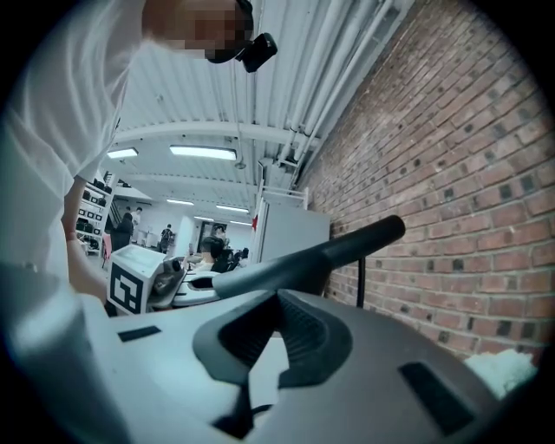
Report the depth value at point column 313, row 244.
0.92 m

Estimate the distance between the camera and point column 293, row 200.
1.69 m

Point column 210, row 158 and point column 300, row 113: which is further from the camera?
point column 210, row 158

Give the 3D distance separating point column 293, row 200 and point column 300, row 113.
1.01 m

Depth-wise, point column 218, row 136 or point column 347, row 272: which comes first?
point column 347, row 272

So how far away from us is point column 226, row 179 in this picture?
3.24 m

